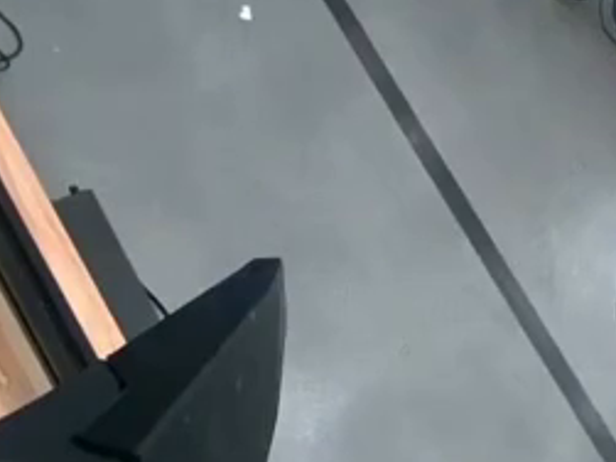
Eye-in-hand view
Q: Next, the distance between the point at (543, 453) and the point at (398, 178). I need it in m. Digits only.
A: 0.70
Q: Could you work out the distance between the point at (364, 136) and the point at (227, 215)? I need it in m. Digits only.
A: 0.45
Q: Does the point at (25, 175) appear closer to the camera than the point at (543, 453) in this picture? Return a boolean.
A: true
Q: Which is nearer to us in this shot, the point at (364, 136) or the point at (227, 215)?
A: point at (227, 215)
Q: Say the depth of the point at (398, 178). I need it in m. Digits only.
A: 1.89
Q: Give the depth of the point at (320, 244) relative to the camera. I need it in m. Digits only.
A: 1.68
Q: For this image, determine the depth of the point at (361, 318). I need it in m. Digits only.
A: 1.67
